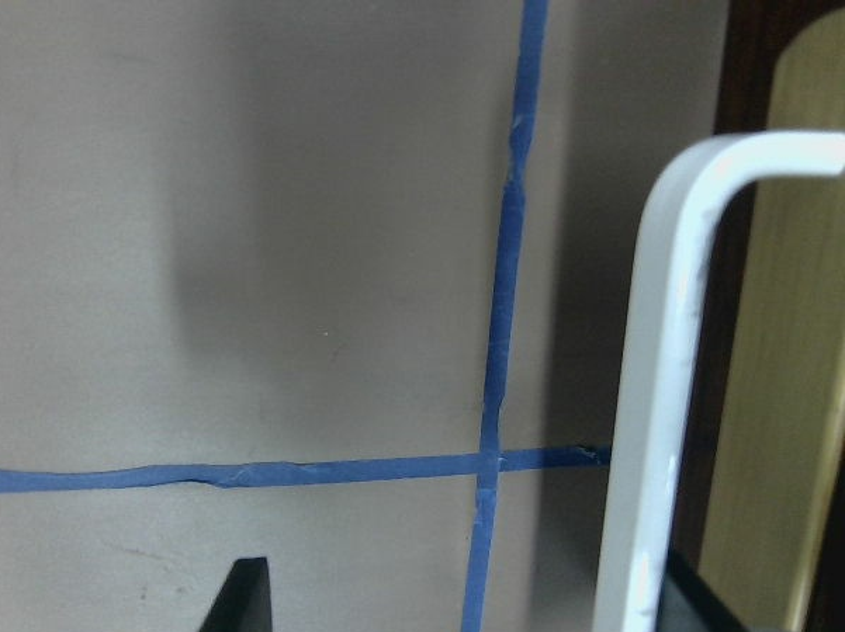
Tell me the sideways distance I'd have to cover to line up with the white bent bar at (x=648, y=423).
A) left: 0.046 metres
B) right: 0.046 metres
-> B) right: 0.046 metres
